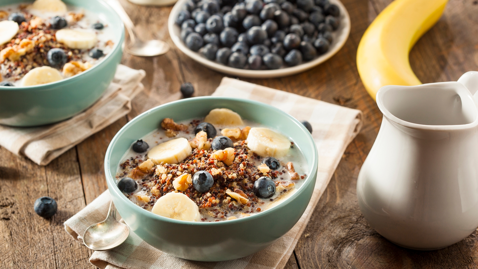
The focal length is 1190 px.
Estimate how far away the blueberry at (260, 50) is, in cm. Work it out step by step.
Opposite edges: (249, 49), (269, 51)
Real size across the line of sight ≈ 1.9 cm
Size in pixels = √((269 − 249)² + (51 − 49)²) = 20 px
Distance = focal length × real size ÷ size in pixels = 1190 × 1.9 ÷ 20 = 113.0 cm
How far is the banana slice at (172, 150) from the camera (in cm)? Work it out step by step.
Opposite edges: (148, 157), (189, 143)
Real size across the line of sight ≈ 3.4 cm
Size in pixels = √((189 − 148)² + (157 − 143)²) = 43 px
Distance = focal length × real size ÷ size in pixels = 1190 × 3.4 ÷ 43 = 94.1 cm
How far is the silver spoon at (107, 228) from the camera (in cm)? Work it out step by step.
Opposite edges: (116, 208), (84, 244)
Real size across the line of sight ≈ 3.7 cm
Size in pixels = √((116 − 84)² + (244 − 208)²) = 48 px
Distance = focal length × real size ÷ size in pixels = 1190 × 3.7 ÷ 48 = 91.7 cm
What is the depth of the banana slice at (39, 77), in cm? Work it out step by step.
Opposite edges: (20, 84), (62, 76)
Real size across the line of sight ≈ 3.6 cm
Size in pixels = √((62 − 20)² + (84 − 76)²) = 43 px
Distance = focal length × real size ÷ size in pixels = 1190 × 3.6 ÷ 43 = 99.6 cm
